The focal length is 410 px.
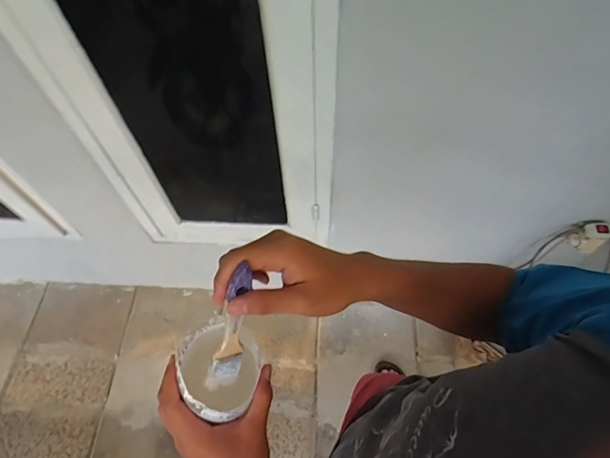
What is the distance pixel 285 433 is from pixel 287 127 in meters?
1.161

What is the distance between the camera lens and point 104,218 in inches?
54.11

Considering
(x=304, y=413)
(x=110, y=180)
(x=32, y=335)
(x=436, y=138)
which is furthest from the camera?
(x=32, y=335)

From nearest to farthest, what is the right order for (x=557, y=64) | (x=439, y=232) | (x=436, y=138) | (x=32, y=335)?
1. (x=557, y=64)
2. (x=436, y=138)
3. (x=439, y=232)
4. (x=32, y=335)

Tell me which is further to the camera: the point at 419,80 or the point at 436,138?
the point at 436,138

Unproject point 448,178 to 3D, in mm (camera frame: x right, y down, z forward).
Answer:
(403, -142, 1141)

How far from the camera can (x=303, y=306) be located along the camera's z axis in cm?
34.1

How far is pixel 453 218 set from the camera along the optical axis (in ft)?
4.281

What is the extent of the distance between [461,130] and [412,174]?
24.8 cm

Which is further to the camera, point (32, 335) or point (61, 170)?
point (32, 335)

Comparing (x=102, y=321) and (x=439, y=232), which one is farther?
(x=102, y=321)

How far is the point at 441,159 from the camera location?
1093mm

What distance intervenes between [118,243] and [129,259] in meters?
0.109

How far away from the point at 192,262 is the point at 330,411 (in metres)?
0.795

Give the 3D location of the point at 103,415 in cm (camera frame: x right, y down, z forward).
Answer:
(-77.3, 71.4, 156.3)

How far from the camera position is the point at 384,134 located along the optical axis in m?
1.109

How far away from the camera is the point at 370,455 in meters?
0.402

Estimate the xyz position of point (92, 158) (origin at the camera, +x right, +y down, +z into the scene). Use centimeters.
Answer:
(-55.3, -18.4, 105.9)

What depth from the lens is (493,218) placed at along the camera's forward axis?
1.252 meters

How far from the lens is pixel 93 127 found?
3.134ft

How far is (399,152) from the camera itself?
1153 mm

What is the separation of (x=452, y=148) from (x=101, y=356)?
1.581 meters

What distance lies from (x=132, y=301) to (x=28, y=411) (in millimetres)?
556
